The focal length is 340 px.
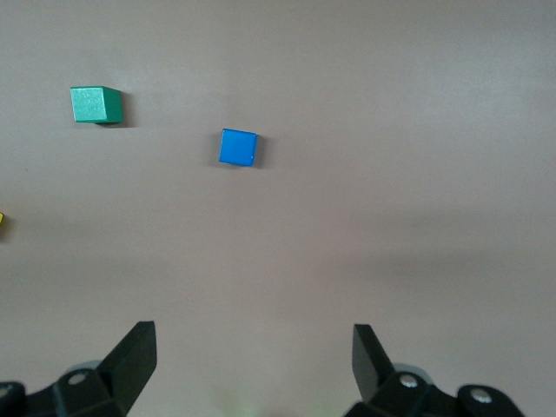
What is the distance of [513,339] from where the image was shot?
608 millimetres

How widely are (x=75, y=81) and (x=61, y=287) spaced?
1.165ft

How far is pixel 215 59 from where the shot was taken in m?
0.519

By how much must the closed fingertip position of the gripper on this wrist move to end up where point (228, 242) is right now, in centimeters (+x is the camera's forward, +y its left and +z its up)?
(41.3, 7.7, 0.3)

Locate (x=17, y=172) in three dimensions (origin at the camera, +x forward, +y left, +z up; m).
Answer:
(0.556, 0.438, 0.062)

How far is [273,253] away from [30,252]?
1.393 ft

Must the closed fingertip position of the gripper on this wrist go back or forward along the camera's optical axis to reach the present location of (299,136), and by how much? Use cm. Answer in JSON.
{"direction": "forward", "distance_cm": 37.8}

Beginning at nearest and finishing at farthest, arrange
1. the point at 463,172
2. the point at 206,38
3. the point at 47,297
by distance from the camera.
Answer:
the point at 206,38, the point at 463,172, the point at 47,297

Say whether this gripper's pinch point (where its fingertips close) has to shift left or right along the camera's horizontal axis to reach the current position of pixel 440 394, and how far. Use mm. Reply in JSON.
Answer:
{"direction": "right", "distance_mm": 62}

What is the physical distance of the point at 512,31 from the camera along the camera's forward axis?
50.8 cm

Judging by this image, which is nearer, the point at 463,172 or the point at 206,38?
the point at 206,38

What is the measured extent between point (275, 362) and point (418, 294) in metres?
0.287

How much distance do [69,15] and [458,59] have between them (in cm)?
60.2

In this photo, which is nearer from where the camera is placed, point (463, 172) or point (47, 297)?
point (463, 172)

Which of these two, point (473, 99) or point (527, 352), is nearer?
point (473, 99)

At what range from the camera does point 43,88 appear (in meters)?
0.529

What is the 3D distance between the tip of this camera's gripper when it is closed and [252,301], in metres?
0.448

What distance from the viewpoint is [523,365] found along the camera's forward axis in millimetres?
618

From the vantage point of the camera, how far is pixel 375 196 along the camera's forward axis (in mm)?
560

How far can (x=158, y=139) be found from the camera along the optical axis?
543 millimetres

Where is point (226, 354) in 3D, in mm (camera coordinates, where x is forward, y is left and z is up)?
(619, 100, -268)

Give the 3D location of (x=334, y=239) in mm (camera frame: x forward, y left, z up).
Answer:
(574, -92, -50)

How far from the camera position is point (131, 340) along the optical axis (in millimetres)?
130

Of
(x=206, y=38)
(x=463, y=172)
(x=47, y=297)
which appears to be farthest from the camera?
(x=47, y=297)

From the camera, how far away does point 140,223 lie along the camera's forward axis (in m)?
0.571

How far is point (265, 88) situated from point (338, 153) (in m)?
0.155

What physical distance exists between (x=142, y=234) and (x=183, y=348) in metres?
0.226
